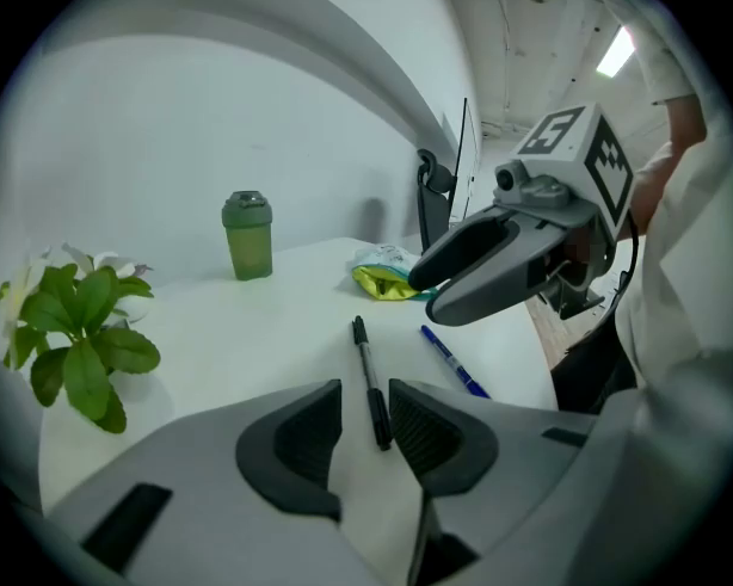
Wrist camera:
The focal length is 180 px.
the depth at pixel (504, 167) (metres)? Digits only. 0.103
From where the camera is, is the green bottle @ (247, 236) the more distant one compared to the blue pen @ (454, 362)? Yes.
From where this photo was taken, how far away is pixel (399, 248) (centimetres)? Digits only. 34.6
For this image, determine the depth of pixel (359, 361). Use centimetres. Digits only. 17.7
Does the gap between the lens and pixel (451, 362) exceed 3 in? Yes.
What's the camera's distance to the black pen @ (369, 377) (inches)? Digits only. 6.0
